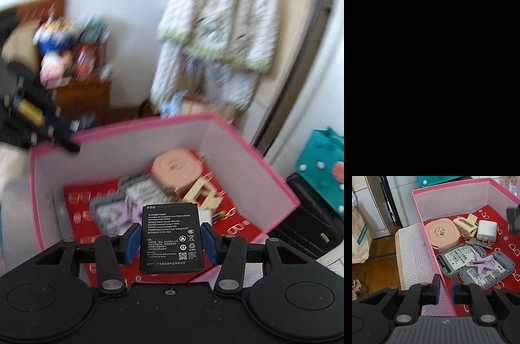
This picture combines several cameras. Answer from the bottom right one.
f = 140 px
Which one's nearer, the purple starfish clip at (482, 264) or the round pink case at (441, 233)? the purple starfish clip
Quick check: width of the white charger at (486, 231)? 44 mm
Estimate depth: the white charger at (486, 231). 304 mm
